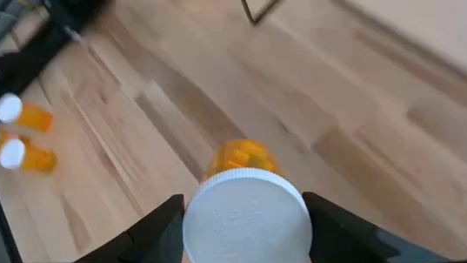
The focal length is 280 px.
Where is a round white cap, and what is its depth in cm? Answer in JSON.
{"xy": [9, 104], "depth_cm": 45.3}
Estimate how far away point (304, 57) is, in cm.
35.9
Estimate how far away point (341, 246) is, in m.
0.075
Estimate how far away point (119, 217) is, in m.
0.405
